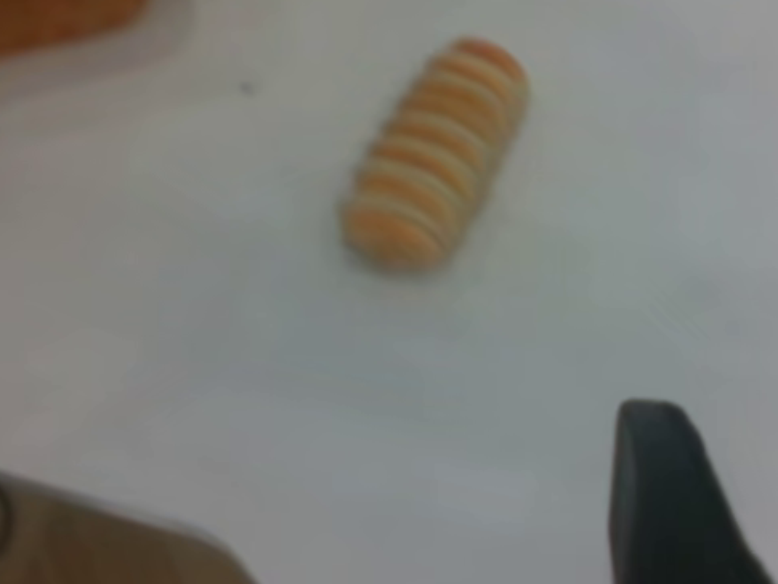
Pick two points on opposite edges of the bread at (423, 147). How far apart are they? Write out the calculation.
Actual size ≈ 6.4 cm
Endpoints: (384, 124), (490, 187)
Size in pixels = √((490 − 384)² + (187 − 124)²) = 123 px
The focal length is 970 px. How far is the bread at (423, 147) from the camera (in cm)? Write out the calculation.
Depth = focal length × actual size ÷ size in pixels = 970 × 6.4 ÷ 123 = 50.5 cm
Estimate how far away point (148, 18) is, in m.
0.594
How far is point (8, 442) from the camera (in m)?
0.452
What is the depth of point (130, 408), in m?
0.461
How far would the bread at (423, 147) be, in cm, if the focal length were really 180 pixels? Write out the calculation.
Depth = focal length × actual size ÷ size in pixels = 180 × 6.4 ÷ 123 = 9.4 cm
